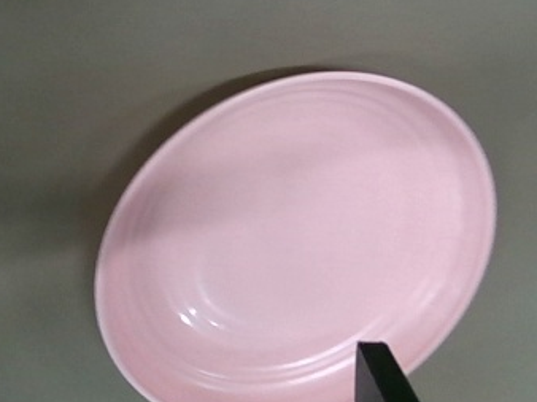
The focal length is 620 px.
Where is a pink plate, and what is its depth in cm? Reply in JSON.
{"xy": [313, 220], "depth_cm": 30.8}
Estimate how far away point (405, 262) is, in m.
0.328
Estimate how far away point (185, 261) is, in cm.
29.6
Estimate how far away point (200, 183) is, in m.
0.282
